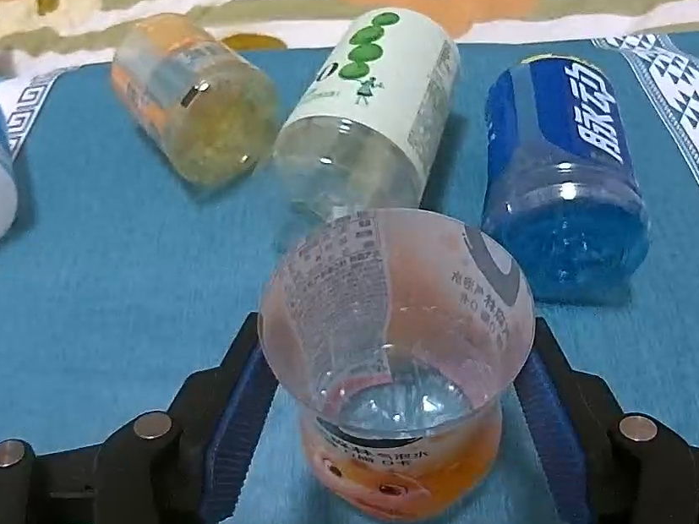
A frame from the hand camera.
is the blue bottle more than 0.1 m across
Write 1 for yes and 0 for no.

0

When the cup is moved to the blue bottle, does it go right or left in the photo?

right

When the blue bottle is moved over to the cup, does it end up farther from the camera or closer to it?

closer

